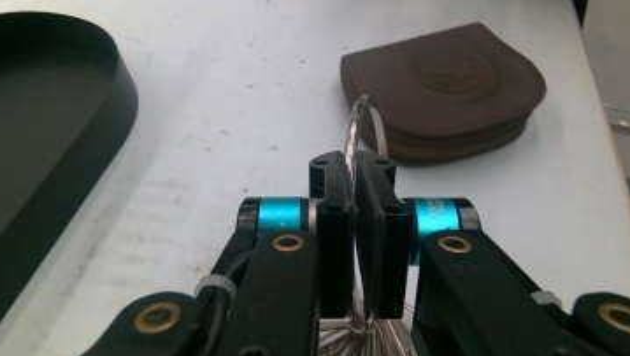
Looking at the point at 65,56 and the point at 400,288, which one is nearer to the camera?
the point at 400,288

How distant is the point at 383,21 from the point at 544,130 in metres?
0.142

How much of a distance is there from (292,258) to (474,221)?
45mm

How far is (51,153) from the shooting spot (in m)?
0.220

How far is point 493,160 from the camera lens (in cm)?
21.4

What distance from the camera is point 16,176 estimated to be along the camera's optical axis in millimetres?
211

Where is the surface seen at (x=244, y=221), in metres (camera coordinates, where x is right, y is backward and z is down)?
(-0.017, -0.090, 0.010)

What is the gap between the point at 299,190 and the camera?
0.667 ft

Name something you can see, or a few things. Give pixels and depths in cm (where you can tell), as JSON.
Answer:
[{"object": "brown pouch", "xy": [444, 90], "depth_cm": 20.8}, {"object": "key ring", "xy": [364, 128]}]

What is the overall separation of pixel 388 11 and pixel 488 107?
0.143m

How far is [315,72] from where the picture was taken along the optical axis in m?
0.259

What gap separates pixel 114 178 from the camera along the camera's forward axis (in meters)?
0.210

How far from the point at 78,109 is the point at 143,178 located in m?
0.077

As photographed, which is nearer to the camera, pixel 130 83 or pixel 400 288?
pixel 400 288

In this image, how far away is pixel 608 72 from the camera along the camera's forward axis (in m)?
1.227

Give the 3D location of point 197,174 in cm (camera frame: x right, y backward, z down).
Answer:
(-6.5, -21.0, -0.2)

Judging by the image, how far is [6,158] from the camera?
0.718 ft

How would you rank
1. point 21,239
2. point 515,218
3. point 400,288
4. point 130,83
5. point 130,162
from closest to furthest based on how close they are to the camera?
point 400,288 < point 21,239 < point 515,218 < point 130,162 < point 130,83
